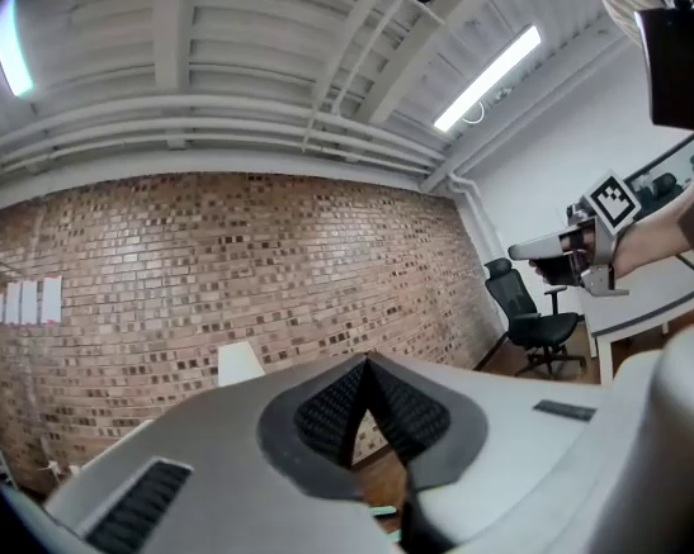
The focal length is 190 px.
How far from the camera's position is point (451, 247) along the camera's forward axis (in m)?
2.105

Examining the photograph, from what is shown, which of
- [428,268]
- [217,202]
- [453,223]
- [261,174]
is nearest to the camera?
[217,202]

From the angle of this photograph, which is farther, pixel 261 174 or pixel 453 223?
pixel 453 223

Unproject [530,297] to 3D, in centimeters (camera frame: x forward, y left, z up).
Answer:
(133.2, -167.0, -22.5)

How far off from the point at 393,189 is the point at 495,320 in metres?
2.149

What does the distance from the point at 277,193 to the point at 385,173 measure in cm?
128.6

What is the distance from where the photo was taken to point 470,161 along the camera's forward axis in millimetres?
1706

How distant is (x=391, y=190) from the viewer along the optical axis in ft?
6.297

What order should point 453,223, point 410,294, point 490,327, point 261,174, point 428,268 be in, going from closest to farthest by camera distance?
1. point 261,174
2. point 410,294
3. point 428,268
4. point 490,327
5. point 453,223

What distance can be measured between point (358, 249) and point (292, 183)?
764 millimetres

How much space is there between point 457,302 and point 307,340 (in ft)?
5.197

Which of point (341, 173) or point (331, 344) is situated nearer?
point (331, 344)

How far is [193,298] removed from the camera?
0.926m

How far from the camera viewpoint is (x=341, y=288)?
1354 mm

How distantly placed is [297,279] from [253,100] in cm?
121.5

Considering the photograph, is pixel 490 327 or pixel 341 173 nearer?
pixel 341 173

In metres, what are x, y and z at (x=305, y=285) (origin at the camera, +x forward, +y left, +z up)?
(1.244, 0.274, -0.060)

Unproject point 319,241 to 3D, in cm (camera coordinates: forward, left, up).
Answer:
(137.7, 20.6, 26.0)

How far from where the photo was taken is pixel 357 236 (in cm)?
154.2

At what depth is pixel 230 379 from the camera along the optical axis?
2.216ft

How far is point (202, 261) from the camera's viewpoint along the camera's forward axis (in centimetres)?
99.3

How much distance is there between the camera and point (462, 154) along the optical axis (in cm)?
163.5

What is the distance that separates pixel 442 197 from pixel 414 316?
6.175ft
